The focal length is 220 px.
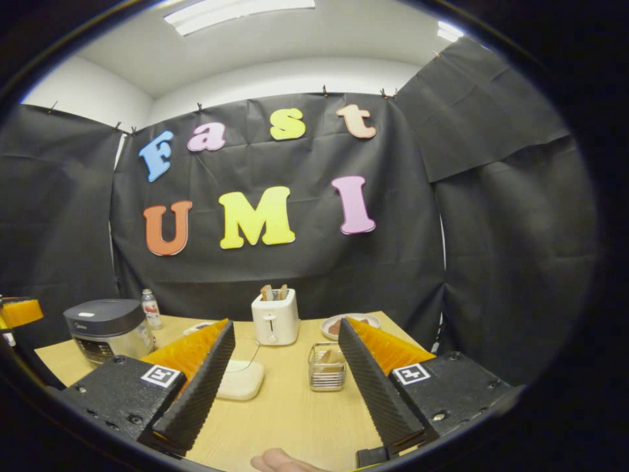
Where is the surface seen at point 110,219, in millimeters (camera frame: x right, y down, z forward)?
(-1196, -123, 808)

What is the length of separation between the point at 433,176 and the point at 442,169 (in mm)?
77

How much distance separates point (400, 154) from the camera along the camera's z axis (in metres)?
1.008

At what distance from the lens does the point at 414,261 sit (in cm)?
93.7

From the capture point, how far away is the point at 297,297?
0.928 metres

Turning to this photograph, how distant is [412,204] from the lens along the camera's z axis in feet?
3.179

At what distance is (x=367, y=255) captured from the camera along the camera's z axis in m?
0.952

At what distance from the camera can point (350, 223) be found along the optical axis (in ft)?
3.157

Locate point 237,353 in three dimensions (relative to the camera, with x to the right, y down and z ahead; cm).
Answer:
(-21.6, 40.3, 51.2)

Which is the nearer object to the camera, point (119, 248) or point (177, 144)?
point (119, 248)

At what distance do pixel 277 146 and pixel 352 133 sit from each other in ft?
1.414

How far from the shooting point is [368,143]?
3.372ft

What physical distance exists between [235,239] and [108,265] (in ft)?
2.620

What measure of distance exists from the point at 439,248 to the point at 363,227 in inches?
16.81

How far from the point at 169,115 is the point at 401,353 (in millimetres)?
2020

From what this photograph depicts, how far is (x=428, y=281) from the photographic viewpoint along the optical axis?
36.19 inches

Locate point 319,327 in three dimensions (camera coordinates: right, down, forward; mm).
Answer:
(29, 384, 723)

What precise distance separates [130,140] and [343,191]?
1529 millimetres

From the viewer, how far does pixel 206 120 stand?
3.337 ft

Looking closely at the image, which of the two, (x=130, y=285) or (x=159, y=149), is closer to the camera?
(x=130, y=285)
